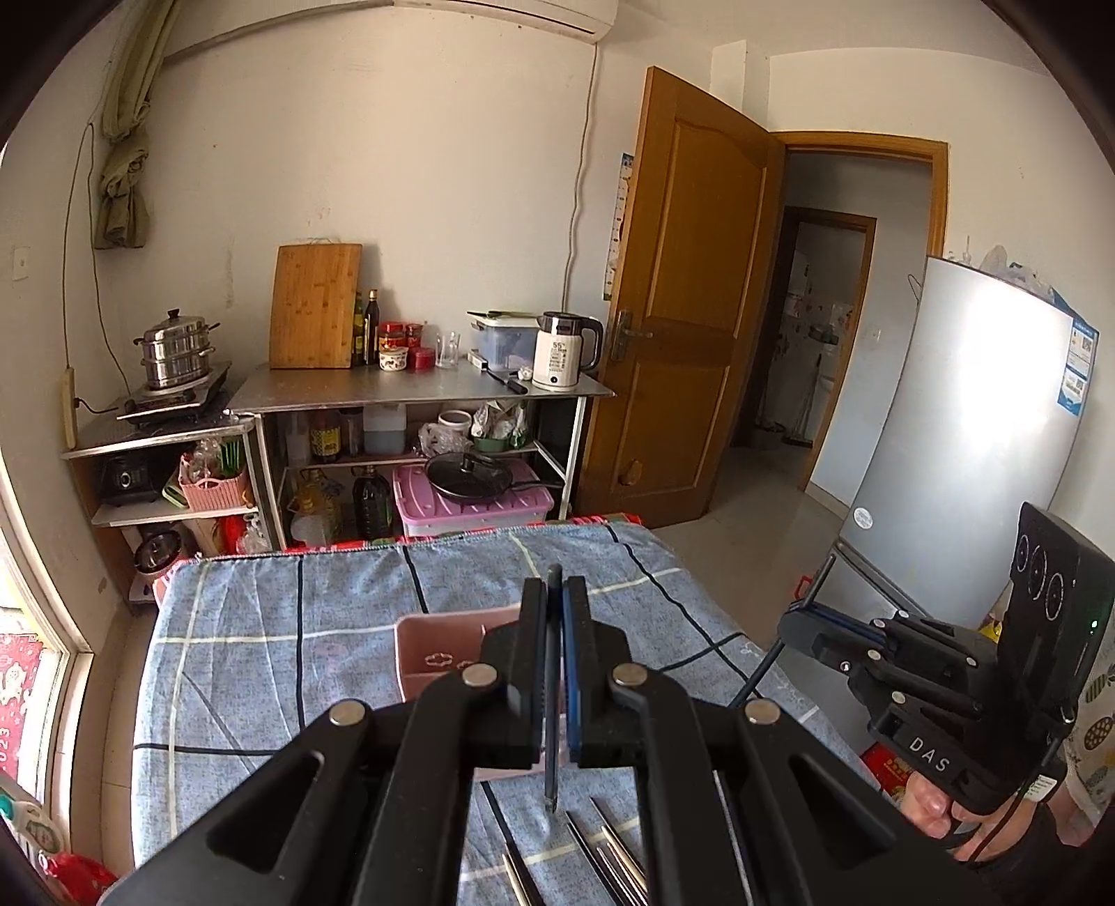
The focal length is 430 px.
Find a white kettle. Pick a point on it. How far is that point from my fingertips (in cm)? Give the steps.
Where the fingertips would meet: at (550, 591), depth ≈ 13.1 cm
White kettle: at (559, 341), depth ≈ 124.8 cm
Forward = object depth - fingertip depth = 124.8 - 13.1 = 111.7 cm
Right of the fingertips ≈ 2.5 cm
Down from the fingertips ≈ -45.1 cm
Straight-line distance = √(forward² + right² + down²) = √(111.7² + 2.5² + (-45.1)²) = 120.5 cm
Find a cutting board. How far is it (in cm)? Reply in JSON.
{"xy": [315, 278], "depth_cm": 117.1}
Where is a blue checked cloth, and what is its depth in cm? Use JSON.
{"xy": [257, 643], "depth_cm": 39.2}
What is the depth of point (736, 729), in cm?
6.4
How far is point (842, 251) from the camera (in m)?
2.35
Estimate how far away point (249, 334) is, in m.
1.18
